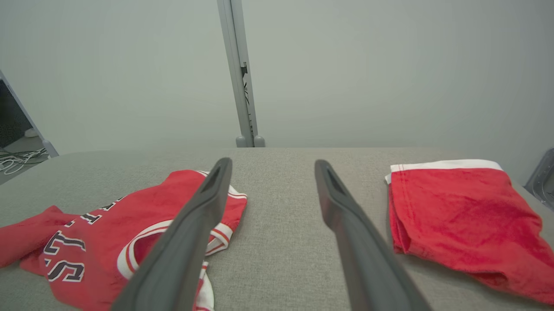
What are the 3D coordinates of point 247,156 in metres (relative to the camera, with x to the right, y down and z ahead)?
(-0.056, 0.008, 0.436)

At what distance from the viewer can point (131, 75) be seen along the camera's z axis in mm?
719

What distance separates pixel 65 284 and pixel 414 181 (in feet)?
1.390

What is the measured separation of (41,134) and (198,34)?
3.122 ft

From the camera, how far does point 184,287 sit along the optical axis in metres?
0.058

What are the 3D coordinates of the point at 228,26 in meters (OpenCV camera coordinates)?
(-0.131, -0.362, 0.598)

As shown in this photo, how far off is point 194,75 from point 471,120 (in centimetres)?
87.7

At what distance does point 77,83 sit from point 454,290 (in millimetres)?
1148

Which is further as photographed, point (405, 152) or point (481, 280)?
point (405, 152)

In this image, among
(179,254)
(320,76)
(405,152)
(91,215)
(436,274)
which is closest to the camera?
(179,254)

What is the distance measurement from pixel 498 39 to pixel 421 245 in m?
0.648

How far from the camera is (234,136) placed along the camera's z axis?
2.595 ft

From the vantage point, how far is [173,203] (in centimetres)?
23.4

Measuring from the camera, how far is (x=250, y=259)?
23.7 centimetres

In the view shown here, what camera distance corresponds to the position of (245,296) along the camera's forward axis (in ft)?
0.679

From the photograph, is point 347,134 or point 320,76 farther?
point 347,134

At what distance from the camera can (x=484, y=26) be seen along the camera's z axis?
49.5 centimetres

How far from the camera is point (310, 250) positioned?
240 millimetres

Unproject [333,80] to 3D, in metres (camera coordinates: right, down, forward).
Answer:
(0.174, -0.215, 0.629)

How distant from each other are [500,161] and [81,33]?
145.8 cm

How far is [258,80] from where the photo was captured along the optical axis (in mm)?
664

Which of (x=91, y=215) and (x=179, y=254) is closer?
(x=179, y=254)

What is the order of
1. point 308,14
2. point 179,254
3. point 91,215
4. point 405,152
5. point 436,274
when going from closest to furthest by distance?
1. point 179,254
2. point 436,274
3. point 91,215
4. point 405,152
5. point 308,14
